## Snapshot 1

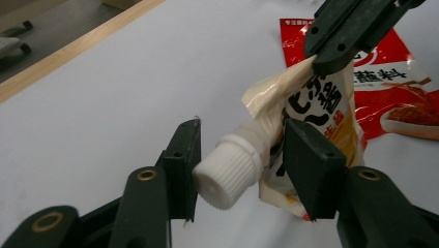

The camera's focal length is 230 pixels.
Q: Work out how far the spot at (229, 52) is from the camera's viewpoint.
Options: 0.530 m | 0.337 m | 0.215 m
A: 0.337 m
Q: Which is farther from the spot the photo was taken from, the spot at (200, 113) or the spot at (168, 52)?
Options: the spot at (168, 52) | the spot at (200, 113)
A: the spot at (168, 52)
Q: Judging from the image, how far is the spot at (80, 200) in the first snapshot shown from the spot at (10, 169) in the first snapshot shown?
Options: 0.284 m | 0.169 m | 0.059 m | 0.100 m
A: 0.100 m
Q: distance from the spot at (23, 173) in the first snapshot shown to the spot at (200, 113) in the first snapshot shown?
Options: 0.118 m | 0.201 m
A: 0.201 m
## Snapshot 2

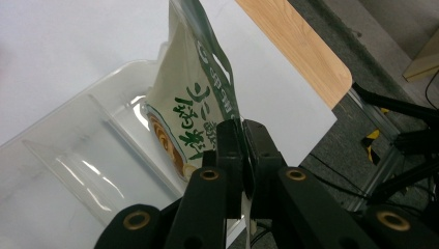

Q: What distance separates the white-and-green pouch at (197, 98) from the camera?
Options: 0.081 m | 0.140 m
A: 0.140 m
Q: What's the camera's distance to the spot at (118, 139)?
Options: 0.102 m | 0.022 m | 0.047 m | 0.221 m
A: 0.221 m
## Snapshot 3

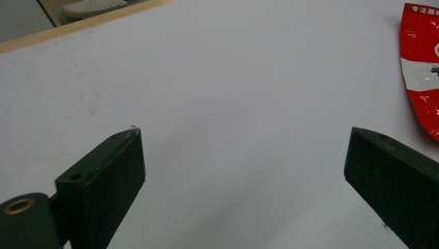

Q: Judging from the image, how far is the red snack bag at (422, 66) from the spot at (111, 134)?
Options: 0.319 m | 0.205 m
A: 0.319 m
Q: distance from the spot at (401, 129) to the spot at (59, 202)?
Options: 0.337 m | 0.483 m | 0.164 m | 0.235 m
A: 0.235 m
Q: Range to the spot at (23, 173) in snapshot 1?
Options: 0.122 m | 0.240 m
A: 0.240 m
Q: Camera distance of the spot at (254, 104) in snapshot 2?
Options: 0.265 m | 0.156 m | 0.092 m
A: 0.265 m
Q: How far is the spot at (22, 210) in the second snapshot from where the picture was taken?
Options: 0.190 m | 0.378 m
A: 0.190 m
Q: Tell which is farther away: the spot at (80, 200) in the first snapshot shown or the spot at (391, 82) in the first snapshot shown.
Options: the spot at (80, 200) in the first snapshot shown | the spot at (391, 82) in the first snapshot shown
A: the spot at (391, 82) in the first snapshot shown
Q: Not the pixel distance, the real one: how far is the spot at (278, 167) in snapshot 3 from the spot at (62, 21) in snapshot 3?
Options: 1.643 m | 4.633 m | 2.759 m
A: 1.643 m
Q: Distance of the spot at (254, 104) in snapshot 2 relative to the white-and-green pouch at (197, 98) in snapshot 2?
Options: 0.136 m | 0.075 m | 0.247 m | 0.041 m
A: 0.136 m
